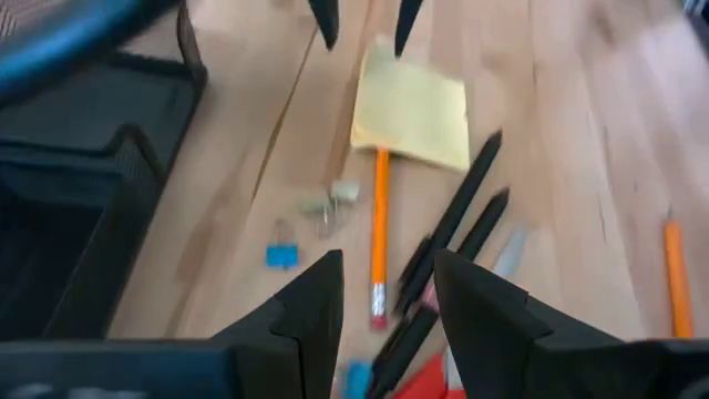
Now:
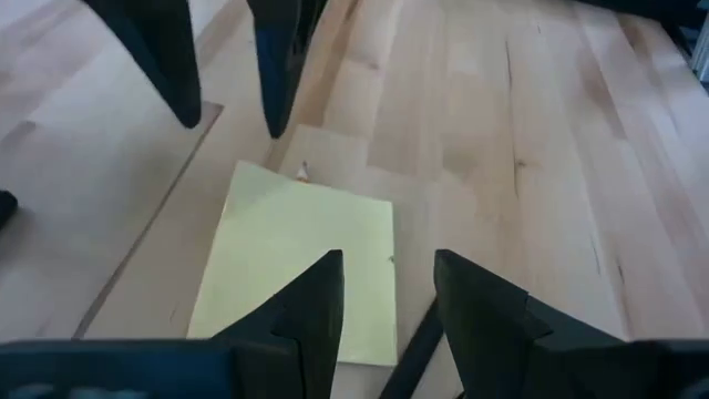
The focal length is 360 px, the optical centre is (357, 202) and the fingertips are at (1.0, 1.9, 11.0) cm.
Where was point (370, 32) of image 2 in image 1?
out of view
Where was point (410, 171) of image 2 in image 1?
[458, 65]
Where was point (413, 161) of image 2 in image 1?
[459, 58]
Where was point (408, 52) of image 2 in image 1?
out of view
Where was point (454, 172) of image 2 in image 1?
[489, 68]
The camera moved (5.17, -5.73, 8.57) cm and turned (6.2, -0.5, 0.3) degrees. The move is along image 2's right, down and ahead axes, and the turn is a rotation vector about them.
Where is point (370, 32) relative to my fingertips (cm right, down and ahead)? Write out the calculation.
Same point in image 1: out of view, so can't triangulate
Estimated depth ≈ 27.9 cm
Right of the camera = (x - centre x) × depth / focal length = (370 - 357) × 27.9 / 360 = 1.0 cm
Down from the camera = (y - centre y) × depth / focal length = (32 - 202) × 27.9 / 360 = -13.2 cm
Offset = (right, down, depth) - fingertips = (1.0, -13.2, 27.9) - (1.0, 1.9, 11.0) = (0.0, -15.1, 16.9) cm
Between the fingers? no
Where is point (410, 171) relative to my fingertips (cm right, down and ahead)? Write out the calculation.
Same point in image 1: (458, 65)
Lens distortion: small
With the camera's turn undone = (458, 65) rotated by (-6.2, 0.5, -0.3) degrees = (457, 107)
Disparity in y = 107 - 171 = -64 px
Pixels from centre = 107 - 202 = -95 px
Depth = (focal length × move down - pixels from centre × move ahead) / disparity = (360 × (-5.73) - (-95) × 8.57) / (-64) = (-2062.8 - (-814.15)) / (-64) = -1248.65 / (-64) = 19.5 cm
Right of the camera = (x - centre x) × depth / focal length = (410 - 357) × 19.5 / 360 = 2.9 cm
Down from the camera = (y - centre y) × depth / focal length = (171 - 202) × 19.5 / 360 = -1.7 cm
Offset = (right, down, depth) - fingertips = (2.9, -1.7, 19.5) - (1.0, 1.9, 11.0) = (1.9, -3.6, 8.5) cm
Between the fingers? no
